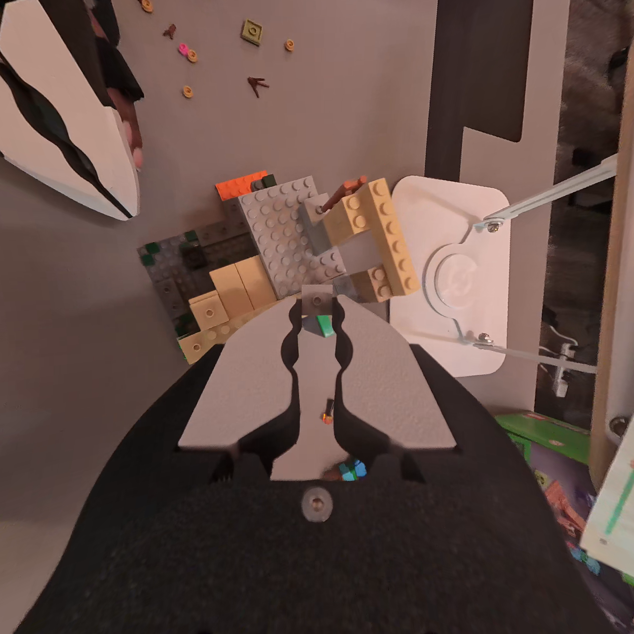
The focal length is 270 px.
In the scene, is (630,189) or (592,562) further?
(592,562)

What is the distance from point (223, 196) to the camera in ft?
0.78

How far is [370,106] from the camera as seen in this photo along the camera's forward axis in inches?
10.93

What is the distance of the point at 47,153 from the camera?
0.14 meters

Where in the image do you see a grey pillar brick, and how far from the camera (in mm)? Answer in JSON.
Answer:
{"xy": [316, 298], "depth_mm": 140}

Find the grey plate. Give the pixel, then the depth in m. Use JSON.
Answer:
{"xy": [278, 236], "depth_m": 0.161}

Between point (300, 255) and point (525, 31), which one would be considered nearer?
point (300, 255)

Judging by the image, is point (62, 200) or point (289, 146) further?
point (289, 146)

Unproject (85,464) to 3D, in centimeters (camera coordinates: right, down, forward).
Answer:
(-19.3, 12.3, 22.1)

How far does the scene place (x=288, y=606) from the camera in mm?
38

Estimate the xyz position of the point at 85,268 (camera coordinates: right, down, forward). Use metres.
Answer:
(-0.188, -0.039, 0.216)

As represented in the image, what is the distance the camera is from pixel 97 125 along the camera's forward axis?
0.14 m

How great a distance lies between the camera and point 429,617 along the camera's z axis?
0.04 m

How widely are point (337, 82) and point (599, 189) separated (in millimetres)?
1864

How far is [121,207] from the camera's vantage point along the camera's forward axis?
0.17 m

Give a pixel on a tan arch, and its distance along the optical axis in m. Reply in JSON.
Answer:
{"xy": [380, 236], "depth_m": 0.113}

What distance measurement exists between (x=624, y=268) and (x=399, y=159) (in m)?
0.22

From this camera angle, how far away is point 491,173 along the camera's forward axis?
0.33m

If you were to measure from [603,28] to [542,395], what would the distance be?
1.89m

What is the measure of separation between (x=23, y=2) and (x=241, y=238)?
155mm
